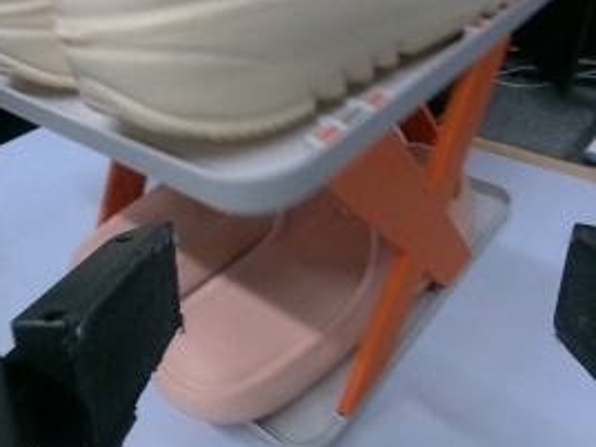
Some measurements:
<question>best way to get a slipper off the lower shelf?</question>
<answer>Grip the edge, slide it out clear of the supports</answer>
<question>Is the orange struts at (405,252) located more distant from the camera compared to the surface at (185,239)?</question>
<answer>no</answer>
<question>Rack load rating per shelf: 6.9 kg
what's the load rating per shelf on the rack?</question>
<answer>The rack is rated for 6.9 kg per shelf.</answer>
<question>What is the depth value of the surface at (537,225)? (Unit: m)</question>
<answer>0.351 m</answer>
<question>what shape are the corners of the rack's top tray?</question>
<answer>Rounded</answer>
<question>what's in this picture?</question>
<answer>A two-tier shoe rack on a pale tabletop, with cream shoes on the upper tray and pink slippers underneath, seen between dark gripper fingers.</answer>
